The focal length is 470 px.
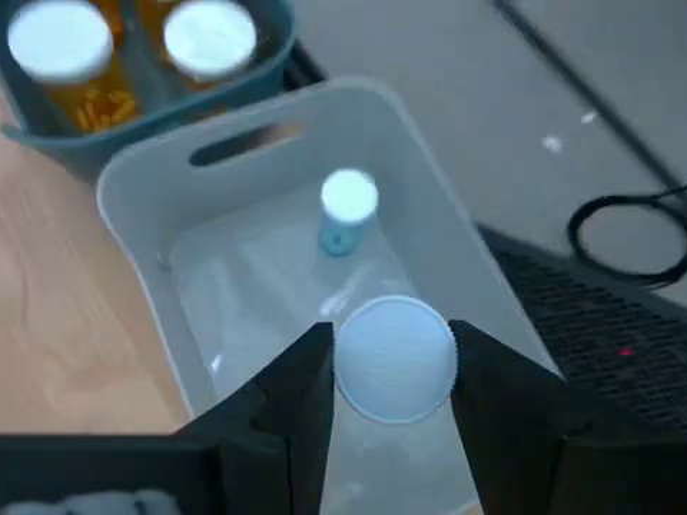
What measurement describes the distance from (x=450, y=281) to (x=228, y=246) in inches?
4.91

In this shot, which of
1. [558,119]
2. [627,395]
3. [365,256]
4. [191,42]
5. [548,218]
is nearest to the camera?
[191,42]

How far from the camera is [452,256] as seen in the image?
0.215 metres

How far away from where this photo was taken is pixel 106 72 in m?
0.229

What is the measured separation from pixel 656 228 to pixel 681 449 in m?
1.423

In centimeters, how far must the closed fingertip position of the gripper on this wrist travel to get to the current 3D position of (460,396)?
2.3

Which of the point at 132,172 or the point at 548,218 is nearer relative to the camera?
the point at 132,172

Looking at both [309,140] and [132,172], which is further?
[309,140]

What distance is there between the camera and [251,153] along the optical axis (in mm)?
223

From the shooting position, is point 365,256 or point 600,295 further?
point 600,295

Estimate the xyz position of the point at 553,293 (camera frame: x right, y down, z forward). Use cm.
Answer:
(26.0, 4.5, 57.6)

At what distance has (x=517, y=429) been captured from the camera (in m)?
0.069

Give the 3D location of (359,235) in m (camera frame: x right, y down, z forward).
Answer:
(0.008, -0.011, 0.234)

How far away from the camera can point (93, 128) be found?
26.2 cm

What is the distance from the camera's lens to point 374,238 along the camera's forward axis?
0.274 m

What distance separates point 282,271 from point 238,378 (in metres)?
0.063

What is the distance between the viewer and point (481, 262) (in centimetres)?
19.6

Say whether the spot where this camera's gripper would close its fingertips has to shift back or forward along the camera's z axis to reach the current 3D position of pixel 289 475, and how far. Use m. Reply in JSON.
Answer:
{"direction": "back", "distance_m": 0.049}

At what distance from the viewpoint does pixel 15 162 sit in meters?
0.268

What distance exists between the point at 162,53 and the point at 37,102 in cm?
8.1

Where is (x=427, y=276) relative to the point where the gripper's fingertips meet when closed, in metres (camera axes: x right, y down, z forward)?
(0.034, -0.009, 0.137)

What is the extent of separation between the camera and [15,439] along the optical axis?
0.035 metres

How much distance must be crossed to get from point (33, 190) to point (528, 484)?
0.294 metres

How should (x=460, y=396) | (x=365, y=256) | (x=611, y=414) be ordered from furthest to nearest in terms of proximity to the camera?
(x=365, y=256)
(x=460, y=396)
(x=611, y=414)

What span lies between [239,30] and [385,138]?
0.091m

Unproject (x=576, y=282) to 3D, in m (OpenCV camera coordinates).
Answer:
(0.294, 0.032, 0.585)

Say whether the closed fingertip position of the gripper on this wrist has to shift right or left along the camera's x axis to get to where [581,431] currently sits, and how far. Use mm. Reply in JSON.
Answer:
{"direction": "right", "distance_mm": 20}
